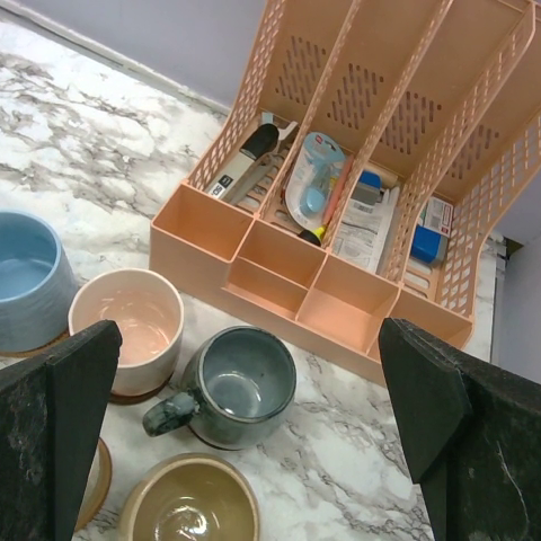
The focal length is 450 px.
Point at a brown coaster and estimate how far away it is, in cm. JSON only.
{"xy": [95, 500], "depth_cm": 35.1}
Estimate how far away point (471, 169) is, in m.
0.591
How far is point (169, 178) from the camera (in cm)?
55.5
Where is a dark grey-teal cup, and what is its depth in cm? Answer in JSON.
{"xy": [236, 397], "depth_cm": 42.1}
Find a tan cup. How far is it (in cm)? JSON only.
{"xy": [133, 298], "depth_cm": 39.8}
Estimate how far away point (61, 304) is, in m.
0.383
